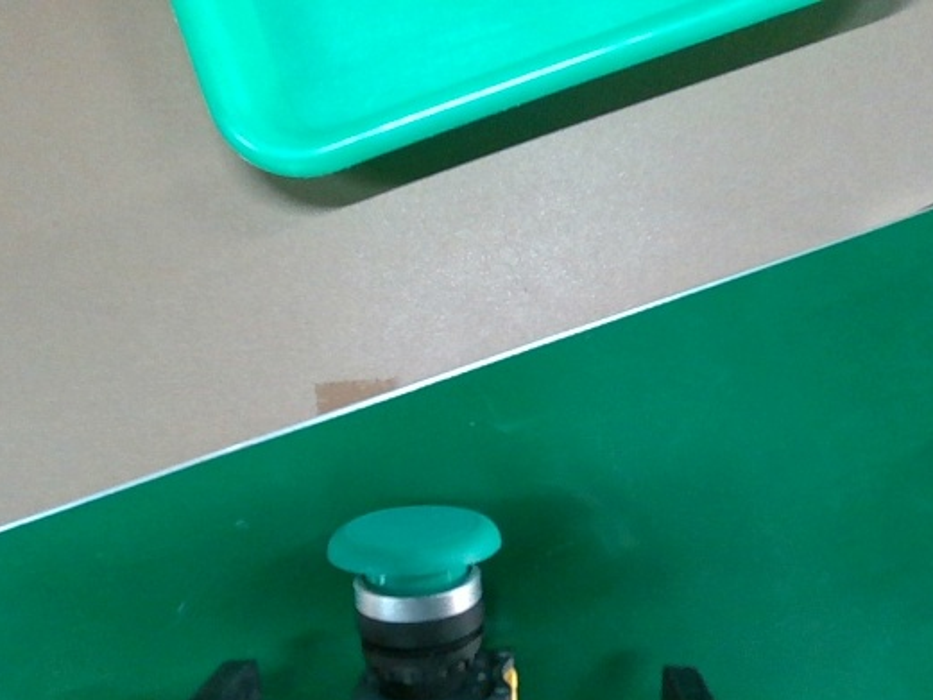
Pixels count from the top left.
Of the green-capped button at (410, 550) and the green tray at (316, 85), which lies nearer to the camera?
The green-capped button.
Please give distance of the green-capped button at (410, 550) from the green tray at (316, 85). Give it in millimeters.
172mm.
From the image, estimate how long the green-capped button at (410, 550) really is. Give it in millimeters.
38mm.
